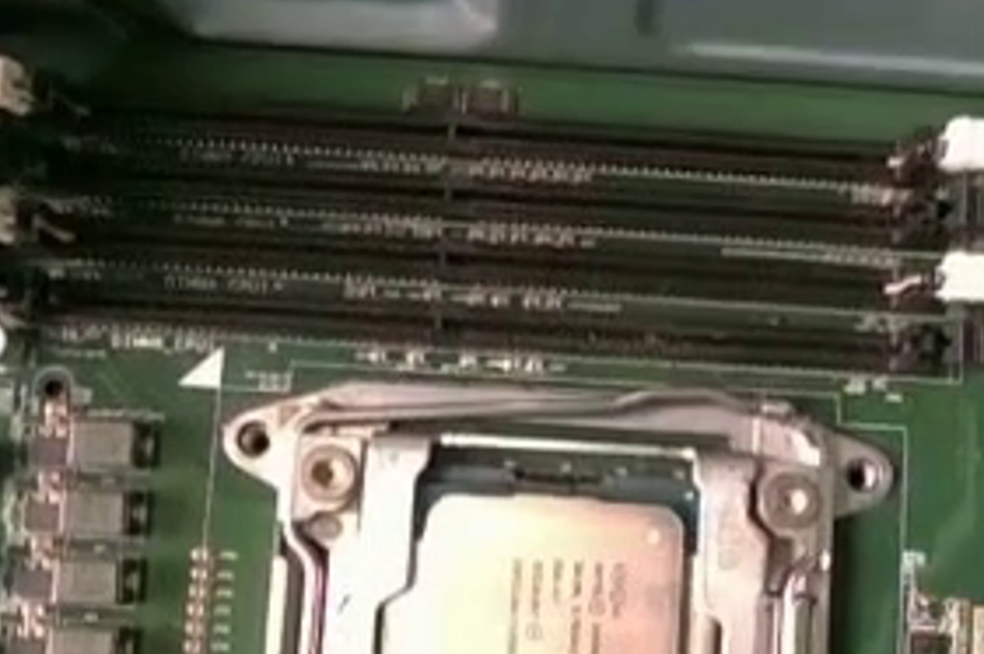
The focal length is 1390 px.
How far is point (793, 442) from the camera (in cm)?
21.3
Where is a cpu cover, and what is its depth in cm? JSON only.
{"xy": [772, 638], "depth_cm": 20.6}
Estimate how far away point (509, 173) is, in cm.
22.0
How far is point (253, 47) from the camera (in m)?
0.224
